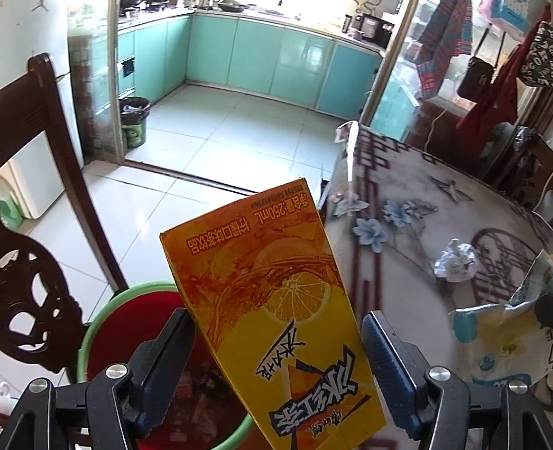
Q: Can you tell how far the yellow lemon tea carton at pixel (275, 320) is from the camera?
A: 9.9 cm.
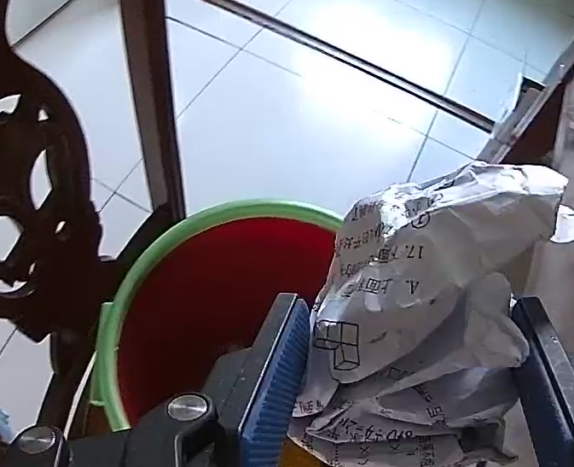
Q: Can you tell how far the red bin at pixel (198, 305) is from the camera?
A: 45.7 cm.
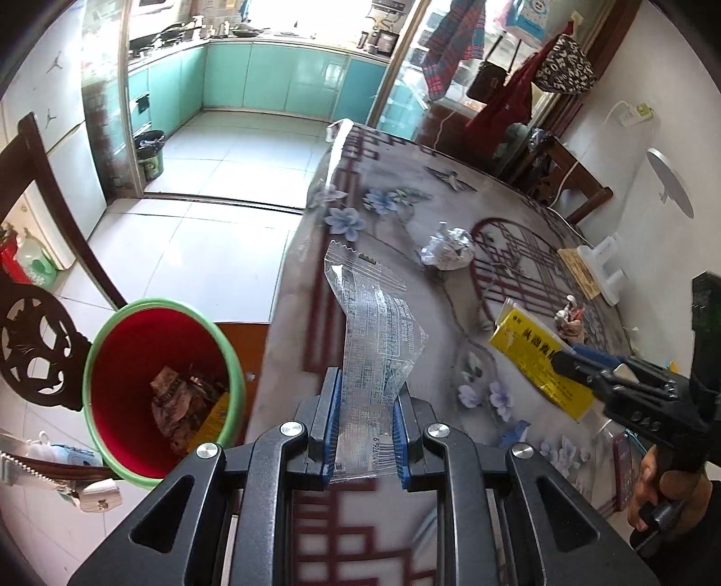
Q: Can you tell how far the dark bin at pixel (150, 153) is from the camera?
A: 110.9 cm.
